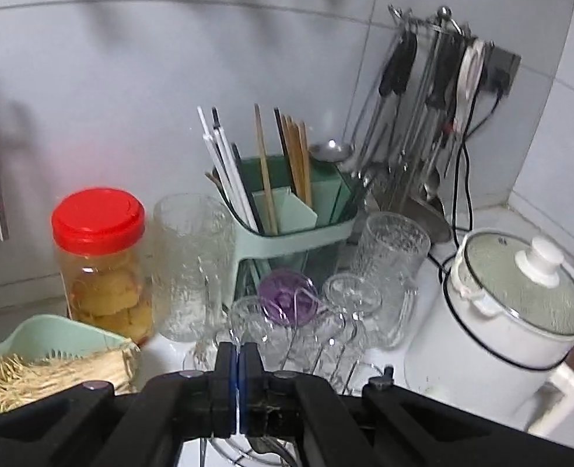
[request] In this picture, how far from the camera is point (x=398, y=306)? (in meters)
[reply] Maybe 0.466 meters.
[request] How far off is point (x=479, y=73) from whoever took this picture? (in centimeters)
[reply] It's 48.2 centimeters away.
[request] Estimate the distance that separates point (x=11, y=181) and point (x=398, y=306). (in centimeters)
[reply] I'd say 42.7 centimeters.
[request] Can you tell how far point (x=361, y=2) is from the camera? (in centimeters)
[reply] That's 48.2 centimeters.
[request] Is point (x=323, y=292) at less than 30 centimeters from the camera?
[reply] No
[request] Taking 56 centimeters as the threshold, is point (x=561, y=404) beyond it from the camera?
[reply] No
